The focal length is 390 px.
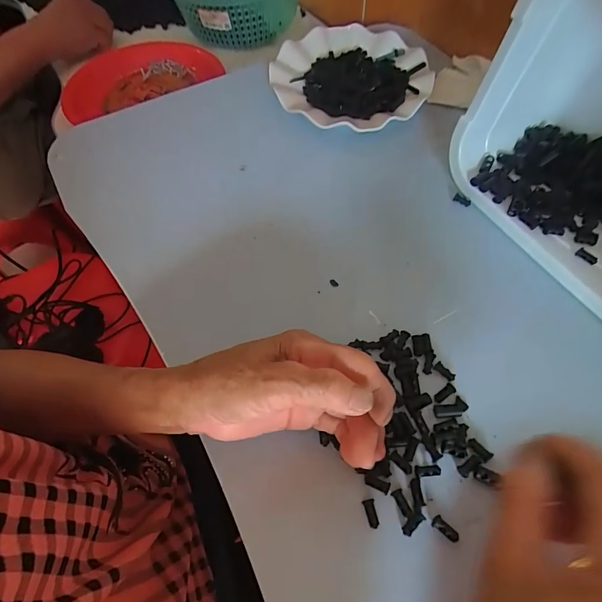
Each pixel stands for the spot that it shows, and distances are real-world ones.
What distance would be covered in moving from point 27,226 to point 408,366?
0.93m

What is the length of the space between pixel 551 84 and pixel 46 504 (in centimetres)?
48.9

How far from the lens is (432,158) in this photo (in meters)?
0.39

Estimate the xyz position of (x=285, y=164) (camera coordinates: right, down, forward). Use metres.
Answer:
(-0.019, -0.163, 0.464)

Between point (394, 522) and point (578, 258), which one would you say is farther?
point (578, 258)

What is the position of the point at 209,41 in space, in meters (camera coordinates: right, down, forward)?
(-0.158, -0.446, 0.667)

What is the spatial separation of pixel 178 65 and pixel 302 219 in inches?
14.24

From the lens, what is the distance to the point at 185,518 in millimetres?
354

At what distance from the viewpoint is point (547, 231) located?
33.5cm

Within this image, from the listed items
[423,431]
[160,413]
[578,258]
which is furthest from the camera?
[578,258]

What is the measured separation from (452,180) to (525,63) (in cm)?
10.6

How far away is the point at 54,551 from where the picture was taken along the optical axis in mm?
201

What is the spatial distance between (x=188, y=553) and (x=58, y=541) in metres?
0.15

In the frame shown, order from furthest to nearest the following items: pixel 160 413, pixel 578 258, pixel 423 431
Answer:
pixel 578 258
pixel 423 431
pixel 160 413

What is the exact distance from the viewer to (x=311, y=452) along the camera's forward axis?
0.27 meters

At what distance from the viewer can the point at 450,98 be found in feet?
1.50

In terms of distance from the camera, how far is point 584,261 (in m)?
0.32

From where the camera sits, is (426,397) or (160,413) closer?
(160,413)

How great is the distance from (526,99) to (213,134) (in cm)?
32.7

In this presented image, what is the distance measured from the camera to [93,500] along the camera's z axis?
0.25 m

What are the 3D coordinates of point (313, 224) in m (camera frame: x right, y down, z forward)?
(0.016, -0.097, 0.488)

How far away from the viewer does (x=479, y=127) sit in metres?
0.35

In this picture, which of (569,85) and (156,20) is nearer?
(569,85)
